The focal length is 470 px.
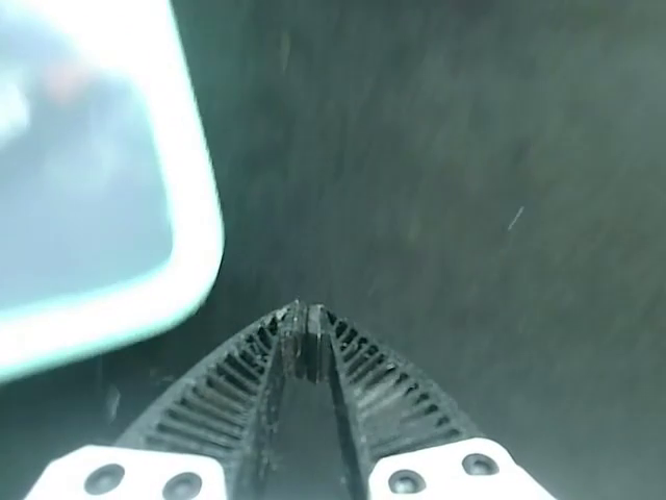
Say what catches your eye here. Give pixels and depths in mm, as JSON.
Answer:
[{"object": "pouch", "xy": [104, 209], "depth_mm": 147}]

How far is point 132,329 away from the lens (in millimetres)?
142

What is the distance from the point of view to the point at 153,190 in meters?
0.151

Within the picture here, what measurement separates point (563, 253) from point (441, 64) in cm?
8.4

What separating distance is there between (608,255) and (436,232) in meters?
0.067

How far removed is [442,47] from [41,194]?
149 millimetres

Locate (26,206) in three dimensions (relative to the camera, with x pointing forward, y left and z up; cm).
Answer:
(14.3, 9.7, 1.3)

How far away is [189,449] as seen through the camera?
3.22 inches

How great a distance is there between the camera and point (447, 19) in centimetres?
18.5

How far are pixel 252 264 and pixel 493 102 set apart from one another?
11.0 centimetres

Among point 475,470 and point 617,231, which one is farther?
point 617,231

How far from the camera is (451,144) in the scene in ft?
0.567

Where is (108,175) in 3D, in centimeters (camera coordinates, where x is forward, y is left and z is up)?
(14.9, 7.5, 2.4)

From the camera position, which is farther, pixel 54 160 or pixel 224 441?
pixel 54 160

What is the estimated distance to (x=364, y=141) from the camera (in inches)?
6.57

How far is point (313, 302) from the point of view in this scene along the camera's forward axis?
152mm

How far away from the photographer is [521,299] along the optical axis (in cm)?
16.5
